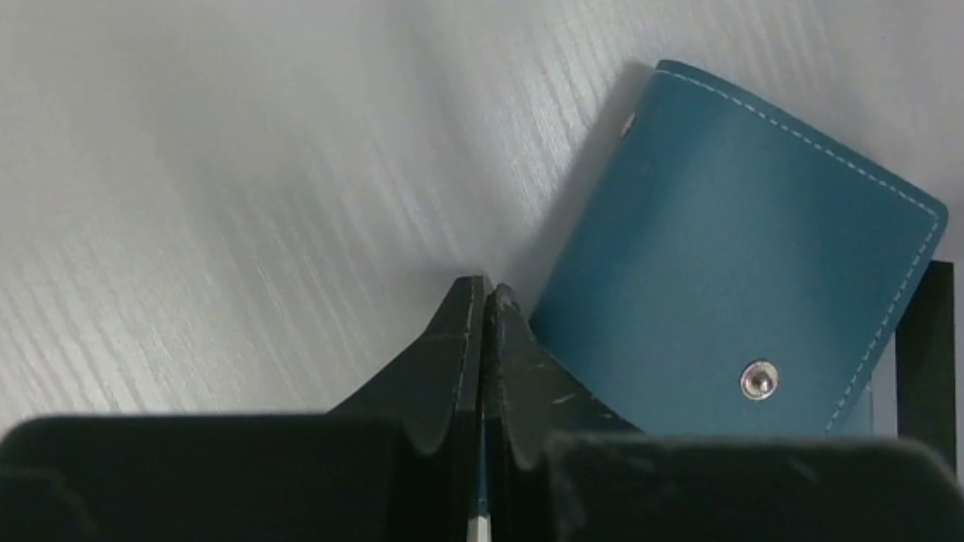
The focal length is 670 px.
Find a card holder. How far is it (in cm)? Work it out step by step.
Position in the image: (740, 266)
Opposite edges: (587, 206), (878, 353)
Size in pixels = sqrt((878 - 587)^2 + (353 - 206)^2) = 326 px
Physical size ≈ 7.3 cm
Distance = focal length * physical size / size in pixels = 670 * 7.3 / 326 = 15.0 cm
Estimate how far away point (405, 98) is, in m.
0.137
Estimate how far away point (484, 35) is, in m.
0.137
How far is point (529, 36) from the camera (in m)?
0.139
